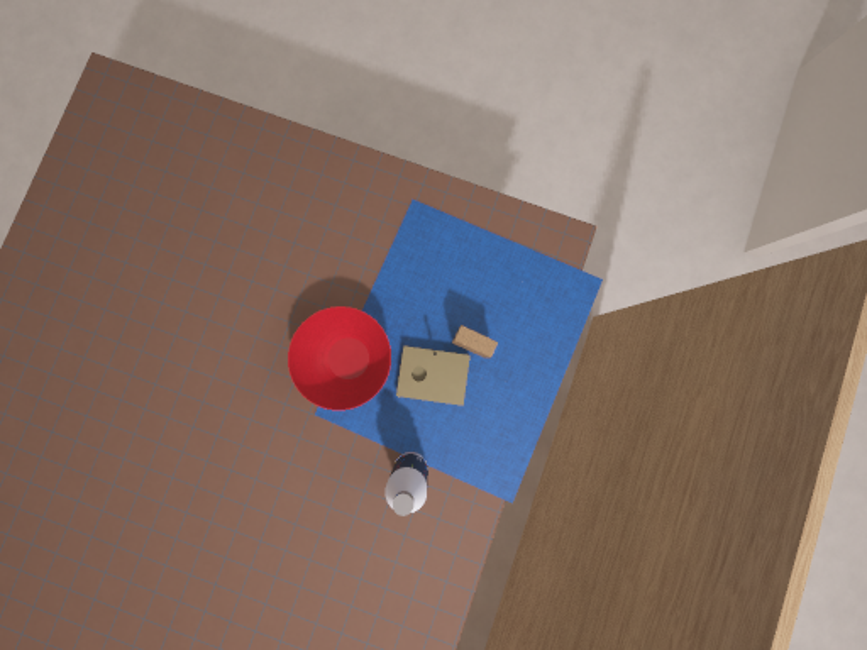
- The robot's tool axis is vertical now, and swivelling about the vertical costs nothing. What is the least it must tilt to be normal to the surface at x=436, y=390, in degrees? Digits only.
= 0
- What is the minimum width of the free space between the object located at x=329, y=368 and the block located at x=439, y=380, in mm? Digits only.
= 29
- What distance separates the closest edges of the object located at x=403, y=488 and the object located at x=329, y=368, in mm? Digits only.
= 117
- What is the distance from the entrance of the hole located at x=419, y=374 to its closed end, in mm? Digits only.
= 15
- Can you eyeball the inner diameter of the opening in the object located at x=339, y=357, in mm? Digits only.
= 175
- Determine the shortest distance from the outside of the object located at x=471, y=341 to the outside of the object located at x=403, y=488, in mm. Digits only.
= 214
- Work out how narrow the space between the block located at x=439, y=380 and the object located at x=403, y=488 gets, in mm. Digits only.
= 100
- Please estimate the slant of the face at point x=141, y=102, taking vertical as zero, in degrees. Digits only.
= 90
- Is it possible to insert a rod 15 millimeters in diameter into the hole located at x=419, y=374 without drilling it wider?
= yes
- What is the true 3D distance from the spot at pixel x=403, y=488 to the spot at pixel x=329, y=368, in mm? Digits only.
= 279
